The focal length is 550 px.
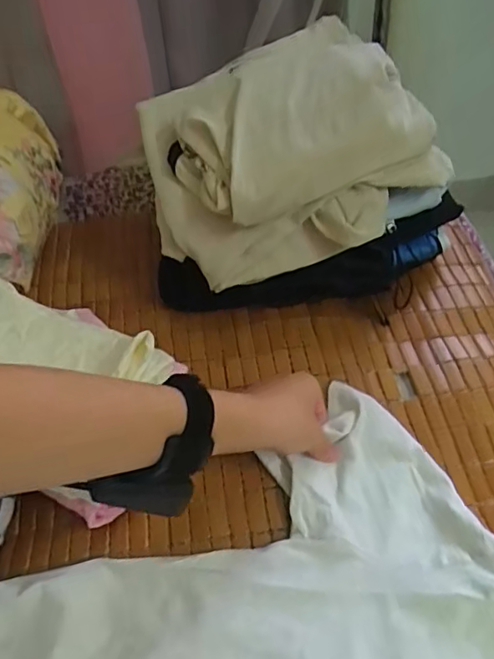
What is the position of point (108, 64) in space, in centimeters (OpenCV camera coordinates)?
(-18.9, -36.1, 74.9)

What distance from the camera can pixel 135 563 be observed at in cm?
43.3

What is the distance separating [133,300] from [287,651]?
361 millimetres

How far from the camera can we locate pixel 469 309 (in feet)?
1.953

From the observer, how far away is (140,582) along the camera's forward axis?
422 millimetres

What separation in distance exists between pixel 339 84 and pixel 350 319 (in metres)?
0.231

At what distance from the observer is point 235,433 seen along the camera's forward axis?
370 millimetres

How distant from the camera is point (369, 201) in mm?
490

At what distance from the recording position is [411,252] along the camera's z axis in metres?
0.605

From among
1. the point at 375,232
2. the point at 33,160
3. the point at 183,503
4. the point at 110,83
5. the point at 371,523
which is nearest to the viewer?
the point at 183,503

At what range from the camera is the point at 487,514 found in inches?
18.35

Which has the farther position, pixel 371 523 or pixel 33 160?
pixel 33 160

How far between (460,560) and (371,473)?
9.1 centimetres

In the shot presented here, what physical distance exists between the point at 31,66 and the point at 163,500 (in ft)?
1.876

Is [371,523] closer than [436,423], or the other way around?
[371,523]

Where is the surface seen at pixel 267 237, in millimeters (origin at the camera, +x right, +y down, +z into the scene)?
(19, -85, 505)

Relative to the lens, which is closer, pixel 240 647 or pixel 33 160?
pixel 240 647

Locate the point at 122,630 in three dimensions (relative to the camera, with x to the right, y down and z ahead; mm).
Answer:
(-90, 216, 406)

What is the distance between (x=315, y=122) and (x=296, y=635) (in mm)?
411

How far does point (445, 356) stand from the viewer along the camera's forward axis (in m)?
0.554

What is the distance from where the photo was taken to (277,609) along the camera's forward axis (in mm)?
407

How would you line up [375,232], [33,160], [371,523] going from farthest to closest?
[33,160] > [375,232] > [371,523]

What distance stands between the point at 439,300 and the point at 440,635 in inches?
13.04
